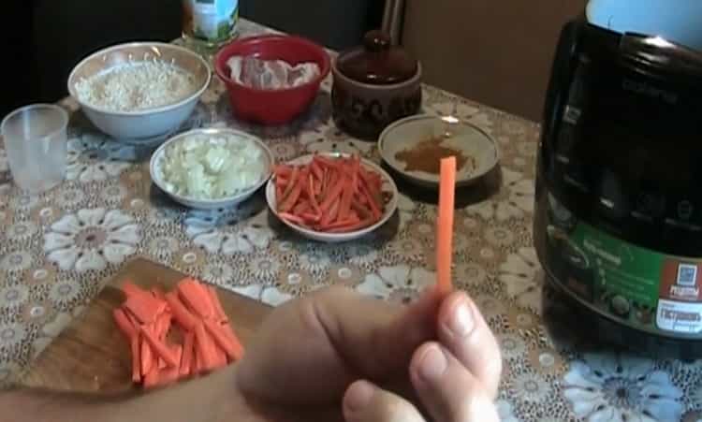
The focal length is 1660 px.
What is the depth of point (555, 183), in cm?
189.8
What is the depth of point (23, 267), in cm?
205.9
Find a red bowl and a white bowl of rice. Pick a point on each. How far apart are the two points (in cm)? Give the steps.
Red bowl: pixel (271, 98), depth ≈ 229.4 cm
White bowl of rice: pixel (139, 89), depth ≈ 231.6 cm
Gap across the image ≈ 18.6 cm
Depth gap = 231.6 - 229.4 = 2.2 cm
Straight-line distance = √(gap across the image² + depth gap²) = √(18.6² + 2.2²) = 18.7 cm
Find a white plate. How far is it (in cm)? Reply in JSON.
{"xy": [337, 236], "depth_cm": 209.2}
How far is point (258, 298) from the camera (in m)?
2.024
